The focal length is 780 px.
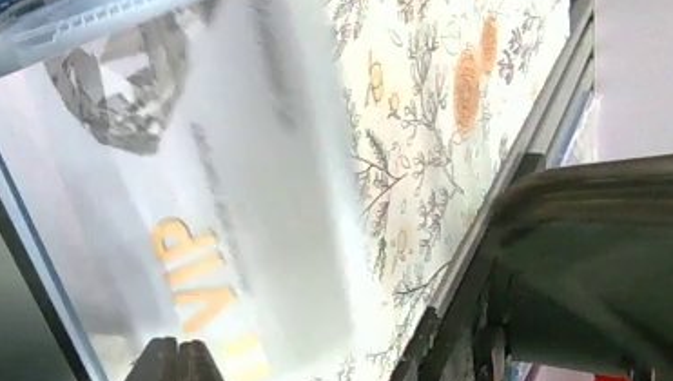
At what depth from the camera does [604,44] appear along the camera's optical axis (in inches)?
25.70

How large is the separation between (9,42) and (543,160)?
1.400 ft

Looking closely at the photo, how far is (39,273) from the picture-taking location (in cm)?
12.7

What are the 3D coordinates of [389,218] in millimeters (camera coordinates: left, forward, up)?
(-18, 304, -11)

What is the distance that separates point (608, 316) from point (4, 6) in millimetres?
114

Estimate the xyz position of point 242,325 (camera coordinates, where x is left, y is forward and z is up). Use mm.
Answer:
(20, 158, -28)

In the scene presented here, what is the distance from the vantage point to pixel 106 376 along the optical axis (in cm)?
14.5

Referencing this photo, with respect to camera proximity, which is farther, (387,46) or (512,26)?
(512,26)

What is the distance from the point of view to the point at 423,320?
1.140 feet

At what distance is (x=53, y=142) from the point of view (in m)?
0.13

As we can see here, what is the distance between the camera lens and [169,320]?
0.15 meters

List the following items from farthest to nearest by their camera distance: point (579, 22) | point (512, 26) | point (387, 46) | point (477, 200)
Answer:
point (579, 22) → point (512, 26) → point (477, 200) → point (387, 46)

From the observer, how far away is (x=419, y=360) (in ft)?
1.11

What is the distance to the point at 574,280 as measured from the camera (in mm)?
131

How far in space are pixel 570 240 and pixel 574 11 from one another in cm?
53.2

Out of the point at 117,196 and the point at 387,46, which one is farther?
the point at 387,46

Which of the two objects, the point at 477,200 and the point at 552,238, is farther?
the point at 477,200

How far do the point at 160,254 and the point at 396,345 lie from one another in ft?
0.62

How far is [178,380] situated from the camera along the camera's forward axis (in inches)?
4.46

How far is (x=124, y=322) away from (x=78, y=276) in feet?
0.05

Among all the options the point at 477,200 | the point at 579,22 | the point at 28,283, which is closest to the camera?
the point at 28,283

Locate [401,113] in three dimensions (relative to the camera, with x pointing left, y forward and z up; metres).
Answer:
(-0.023, 0.310, 0.029)

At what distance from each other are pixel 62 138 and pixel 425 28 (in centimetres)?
22.0
